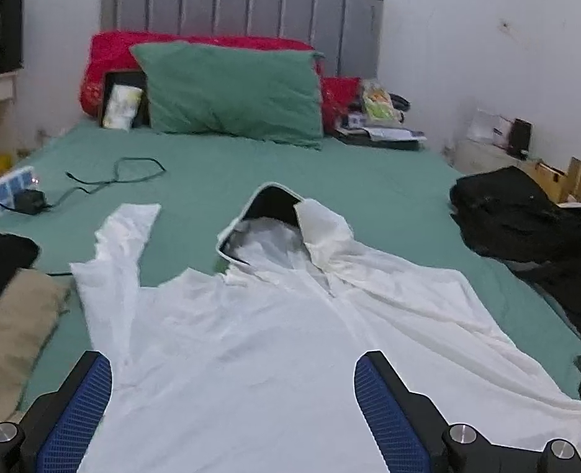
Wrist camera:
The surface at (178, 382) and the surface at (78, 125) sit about 1320 millimeters from each other.
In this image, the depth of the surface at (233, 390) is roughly 369 millimeters.
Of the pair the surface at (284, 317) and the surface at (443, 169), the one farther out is the surface at (443, 169).
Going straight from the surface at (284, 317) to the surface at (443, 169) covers 1092 millimeters.
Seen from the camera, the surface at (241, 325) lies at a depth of 454 millimeters.
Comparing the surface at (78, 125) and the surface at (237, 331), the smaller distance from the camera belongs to the surface at (237, 331).
